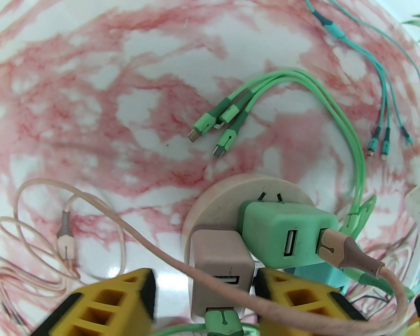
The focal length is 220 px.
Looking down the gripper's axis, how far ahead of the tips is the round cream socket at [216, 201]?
roughly 0.043 m
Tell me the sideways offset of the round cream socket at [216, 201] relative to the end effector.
0.014 m right
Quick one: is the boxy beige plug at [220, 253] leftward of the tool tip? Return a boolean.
false
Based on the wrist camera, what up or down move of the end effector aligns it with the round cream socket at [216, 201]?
0.009 m up
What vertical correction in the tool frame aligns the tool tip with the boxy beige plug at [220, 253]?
0.008 m up
